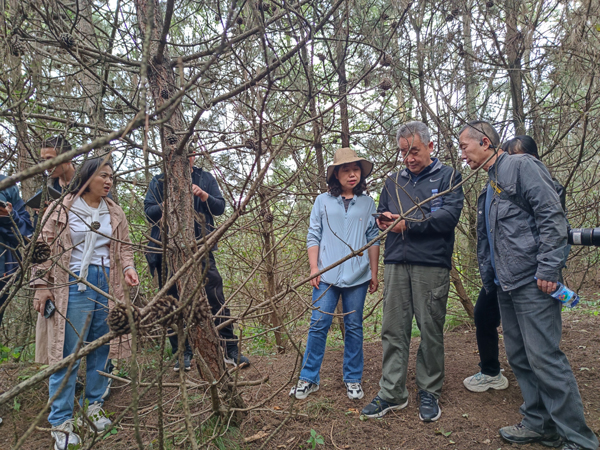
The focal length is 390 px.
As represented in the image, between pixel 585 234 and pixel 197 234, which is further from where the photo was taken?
pixel 197 234

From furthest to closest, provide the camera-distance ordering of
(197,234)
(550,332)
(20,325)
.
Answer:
(20,325)
(197,234)
(550,332)

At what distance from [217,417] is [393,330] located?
4.92 feet

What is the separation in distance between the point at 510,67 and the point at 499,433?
3369 mm

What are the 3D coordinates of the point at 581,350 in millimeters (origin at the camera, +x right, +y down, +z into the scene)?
(2855, 1273, 3916)

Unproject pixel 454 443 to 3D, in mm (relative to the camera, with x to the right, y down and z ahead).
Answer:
(1035, 1464, 2588)

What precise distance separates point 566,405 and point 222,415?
2026mm

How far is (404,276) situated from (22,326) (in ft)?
15.2

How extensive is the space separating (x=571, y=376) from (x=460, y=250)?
294 centimetres

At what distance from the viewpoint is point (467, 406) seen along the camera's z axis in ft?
9.84

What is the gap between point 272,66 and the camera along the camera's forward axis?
4.66ft

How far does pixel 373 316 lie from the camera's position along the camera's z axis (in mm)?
8023

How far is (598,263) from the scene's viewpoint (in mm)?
5047

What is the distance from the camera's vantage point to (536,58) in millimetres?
3896

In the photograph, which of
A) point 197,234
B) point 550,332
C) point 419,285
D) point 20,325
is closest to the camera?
point 550,332

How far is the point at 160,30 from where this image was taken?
250cm

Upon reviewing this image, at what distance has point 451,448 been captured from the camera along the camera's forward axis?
2.54 m

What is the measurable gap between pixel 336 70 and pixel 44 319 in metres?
3.09

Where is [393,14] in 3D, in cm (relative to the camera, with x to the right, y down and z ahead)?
(107, -242, 443)

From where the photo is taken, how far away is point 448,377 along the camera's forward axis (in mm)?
3443

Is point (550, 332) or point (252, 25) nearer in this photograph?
point (550, 332)

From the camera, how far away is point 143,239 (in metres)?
4.84

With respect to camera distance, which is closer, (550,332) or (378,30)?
(550,332)
